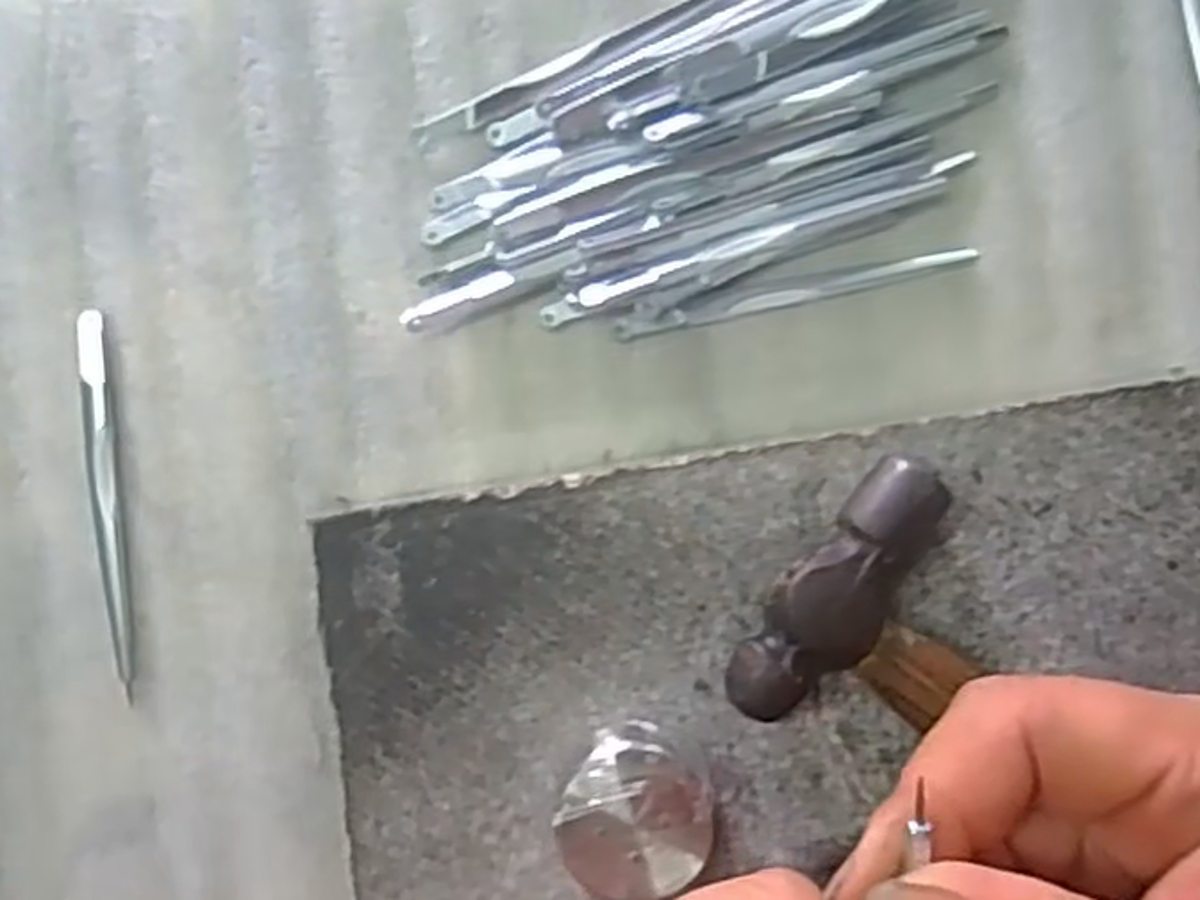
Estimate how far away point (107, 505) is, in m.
0.318
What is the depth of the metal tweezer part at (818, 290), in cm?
31.6
